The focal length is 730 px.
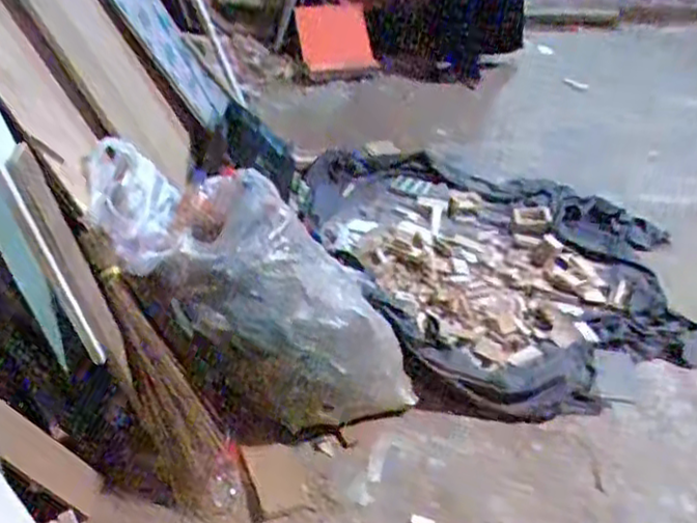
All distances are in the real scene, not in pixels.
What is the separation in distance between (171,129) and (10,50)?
2.708 ft

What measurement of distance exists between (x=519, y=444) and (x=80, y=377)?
93.6cm

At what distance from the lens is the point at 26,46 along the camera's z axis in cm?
155.9

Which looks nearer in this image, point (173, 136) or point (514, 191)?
point (173, 136)

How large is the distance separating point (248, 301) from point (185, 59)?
4.189 feet

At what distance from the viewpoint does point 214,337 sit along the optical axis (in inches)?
60.21

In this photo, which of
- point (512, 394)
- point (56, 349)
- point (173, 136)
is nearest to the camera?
point (56, 349)

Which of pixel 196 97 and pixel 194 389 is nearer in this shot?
pixel 194 389

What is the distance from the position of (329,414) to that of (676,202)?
167.2cm

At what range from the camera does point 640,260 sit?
7.703 feet

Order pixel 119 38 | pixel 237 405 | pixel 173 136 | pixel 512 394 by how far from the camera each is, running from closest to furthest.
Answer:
pixel 237 405 → pixel 512 394 → pixel 119 38 → pixel 173 136

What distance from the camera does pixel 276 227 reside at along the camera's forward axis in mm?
1575

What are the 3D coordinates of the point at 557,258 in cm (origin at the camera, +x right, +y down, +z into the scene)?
(61.5, -0.8, 215.6)

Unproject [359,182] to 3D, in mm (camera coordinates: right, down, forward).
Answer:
(40, -291, 2663)

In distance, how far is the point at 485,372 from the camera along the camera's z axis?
1782mm

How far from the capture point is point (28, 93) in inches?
59.42

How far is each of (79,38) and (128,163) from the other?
0.377 metres

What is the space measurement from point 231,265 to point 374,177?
4.286ft

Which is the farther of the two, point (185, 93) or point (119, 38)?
point (185, 93)

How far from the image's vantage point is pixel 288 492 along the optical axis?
59.63 inches

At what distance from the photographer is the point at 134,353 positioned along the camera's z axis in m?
1.450

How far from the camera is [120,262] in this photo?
148.1cm

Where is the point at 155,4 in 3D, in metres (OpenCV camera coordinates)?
(-0.681, -0.903, 2.534)
